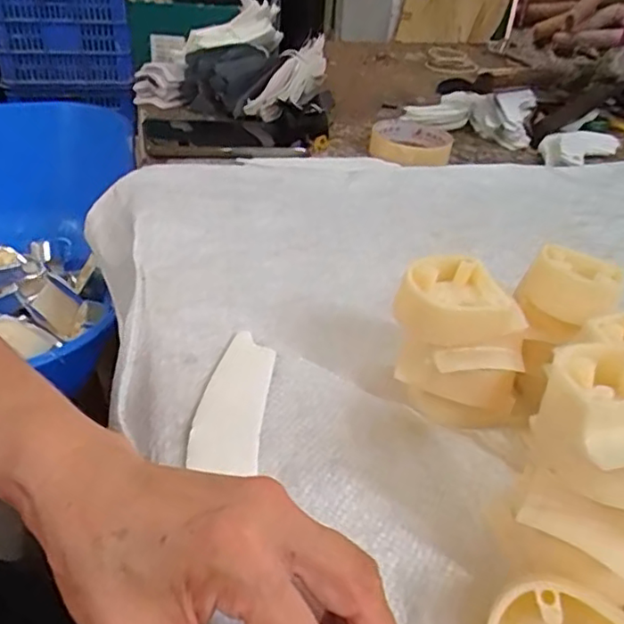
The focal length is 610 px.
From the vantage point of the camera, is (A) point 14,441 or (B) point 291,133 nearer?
(A) point 14,441

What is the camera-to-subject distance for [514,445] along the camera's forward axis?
32.2 cm

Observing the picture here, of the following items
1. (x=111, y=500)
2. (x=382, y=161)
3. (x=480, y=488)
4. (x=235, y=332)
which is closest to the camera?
(x=111, y=500)

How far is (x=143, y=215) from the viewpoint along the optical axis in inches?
17.91

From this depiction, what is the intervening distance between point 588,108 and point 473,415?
0.696 m

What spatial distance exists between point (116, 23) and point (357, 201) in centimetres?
151.4

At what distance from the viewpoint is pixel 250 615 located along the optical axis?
7.04 inches

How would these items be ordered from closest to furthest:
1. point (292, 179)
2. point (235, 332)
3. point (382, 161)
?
1. point (235, 332)
2. point (292, 179)
3. point (382, 161)

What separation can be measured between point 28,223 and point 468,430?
77.8 centimetres

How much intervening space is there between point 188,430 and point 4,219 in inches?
28.93

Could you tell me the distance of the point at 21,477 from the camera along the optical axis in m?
0.213

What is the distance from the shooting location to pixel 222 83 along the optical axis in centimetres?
64.1

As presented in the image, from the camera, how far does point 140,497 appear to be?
20.0 cm

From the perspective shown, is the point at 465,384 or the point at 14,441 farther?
the point at 465,384

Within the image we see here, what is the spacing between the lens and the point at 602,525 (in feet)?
0.726

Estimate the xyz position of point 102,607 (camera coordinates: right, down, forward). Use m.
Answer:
(-0.065, 0.092, 0.189)

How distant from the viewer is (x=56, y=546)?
0.198 metres

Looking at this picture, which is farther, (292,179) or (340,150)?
(340,150)

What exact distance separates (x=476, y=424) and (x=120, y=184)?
342mm

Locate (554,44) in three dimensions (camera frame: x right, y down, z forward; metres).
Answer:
(0.397, -0.439, 0.994)

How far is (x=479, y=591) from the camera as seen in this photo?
0.251 metres

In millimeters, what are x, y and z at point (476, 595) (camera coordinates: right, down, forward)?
(68, 117, 250)

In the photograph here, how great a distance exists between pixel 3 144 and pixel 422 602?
88.6cm
